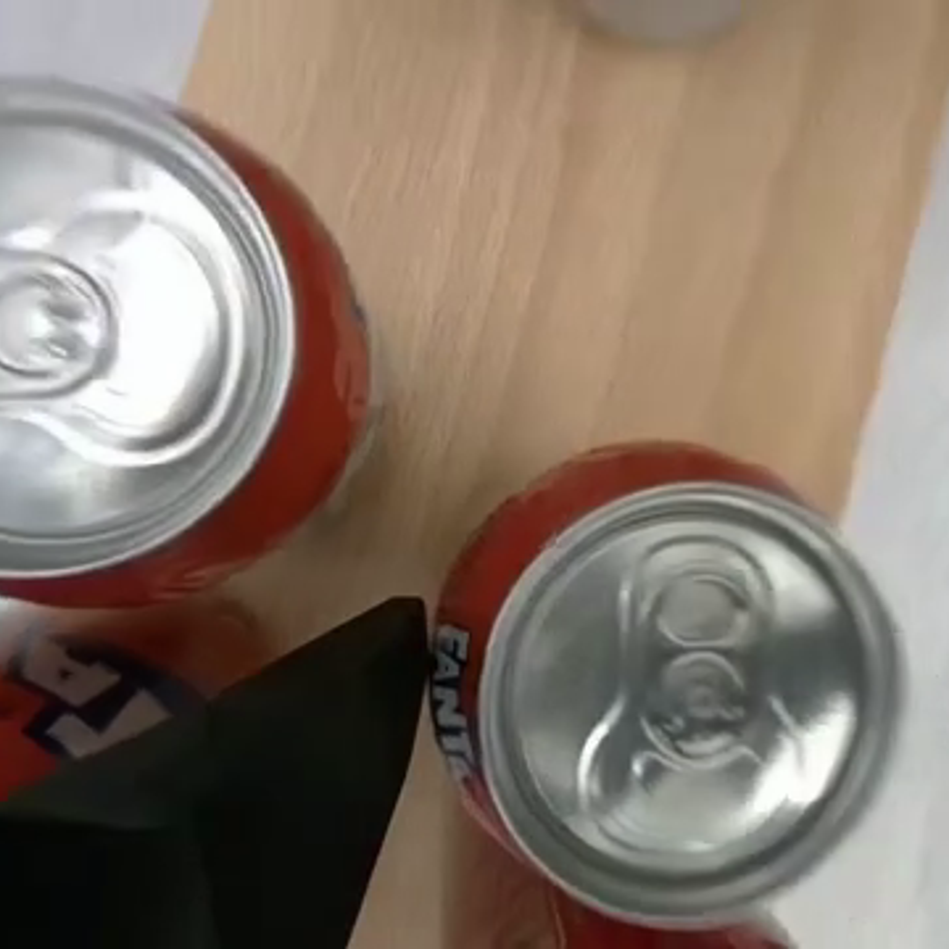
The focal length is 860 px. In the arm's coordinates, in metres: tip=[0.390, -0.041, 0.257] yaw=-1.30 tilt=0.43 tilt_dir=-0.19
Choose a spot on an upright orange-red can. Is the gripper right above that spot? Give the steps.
Upright orange-red can: pixel (676, 670)
Spot straight below the gripper: (685, 633)
Gap right in the picture ≈ -0.002 m
Gap up in the picture ≈ -0.004 m
Picture right, in the arm's axes = (cos(yaw), sin(yaw)) = (cos(-1.30), sin(-1.30)) = (0.267, -0.964)
Picture up, in the arm's axes = (-sin(yaw), cos(yaw)) = (0.964, 0.267)
Move = gap right × picture right + gap up × picture up = -0.002 × (0.267, -0.964) + (-0.004) × (0.964, 0.267) = (-0.004, 0.001) m
Goal = tip + move = (0.390, -0.041) + (-0.004, 0.001) = (0.386, -0.040) m
Length of the move = √((-0.004)² + 0.001²) = 0.004 m
Lined up (within 0.02 m)? 0.004 < 0.02, so yes
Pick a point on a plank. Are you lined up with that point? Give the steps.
Plank: pixel (626, 291)
Spot straight below the gripper: (685, 633)
Gap right in the picture ≈ 0.018 m (as if seen from straight overhead; perspective puts the point's pixel left of the landing spot)
Gap up in the picture ≈ 0.075 m
Picture right, in the arm's axes = (cos(yaw), sin(yaw)) = (cos(-1.30), sin(-1.30)) = (0.267, -0.964)
Picture up, in the arm's axes = (-sin(yaw), cos(yaw)) = (0.964, 0.267)
Move = gap right × picture right + gap up × picture up = 0.018 × (0.267, -0.964) + 0.075 × (0.964, 0.267) = (0.077, 0.003) m
Goal = tip + move = (0.390, -0.041) + (0.077, 0.003) = (0.467, -0.038) m
Length of the move = √(0.077² + 0.003²) = 0.077 m
Lined up (within 0.02 m)? 0.077 ≥ 0.02, so no
